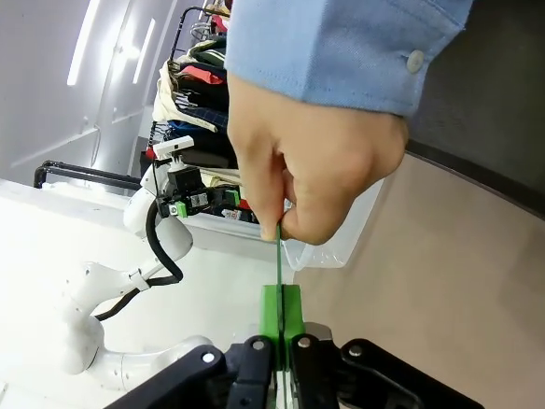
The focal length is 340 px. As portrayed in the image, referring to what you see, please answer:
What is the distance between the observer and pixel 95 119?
3540 mm

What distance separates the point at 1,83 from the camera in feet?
4.951

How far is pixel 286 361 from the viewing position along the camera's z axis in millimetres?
113

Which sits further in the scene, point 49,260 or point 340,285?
point 49,260

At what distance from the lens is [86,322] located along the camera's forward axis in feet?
2.340

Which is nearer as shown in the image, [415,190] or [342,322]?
[415,190]

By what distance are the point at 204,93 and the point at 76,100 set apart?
2052 millimetres

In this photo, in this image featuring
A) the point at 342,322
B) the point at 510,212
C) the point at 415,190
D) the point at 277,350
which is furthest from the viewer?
the point at 342,322

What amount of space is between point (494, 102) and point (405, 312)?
0.297m

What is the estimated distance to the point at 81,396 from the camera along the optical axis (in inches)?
82.62

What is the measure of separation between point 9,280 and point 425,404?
8.010ft

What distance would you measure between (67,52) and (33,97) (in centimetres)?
58.2

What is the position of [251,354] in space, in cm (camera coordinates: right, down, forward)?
(-0.7, 4.8, 10.1)

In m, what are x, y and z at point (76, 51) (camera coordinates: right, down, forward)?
(-1.766, -1.385, 2.464)

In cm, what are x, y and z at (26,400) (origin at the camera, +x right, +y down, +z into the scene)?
(-210.4, 164.5, 194.4)

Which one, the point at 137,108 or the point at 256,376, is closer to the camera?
the point at 256,376

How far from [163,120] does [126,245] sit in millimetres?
712

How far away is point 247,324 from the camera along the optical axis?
1992 mm

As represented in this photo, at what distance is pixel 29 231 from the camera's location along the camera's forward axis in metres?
1.616

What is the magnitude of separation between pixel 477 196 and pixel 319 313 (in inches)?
17.09

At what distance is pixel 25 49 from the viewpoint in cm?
165.3

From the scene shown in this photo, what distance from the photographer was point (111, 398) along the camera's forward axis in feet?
6.988

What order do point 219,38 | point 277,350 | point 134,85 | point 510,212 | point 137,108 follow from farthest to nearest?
point 137,108
point 134,85
point 219,38
point 510,212
point 277,350
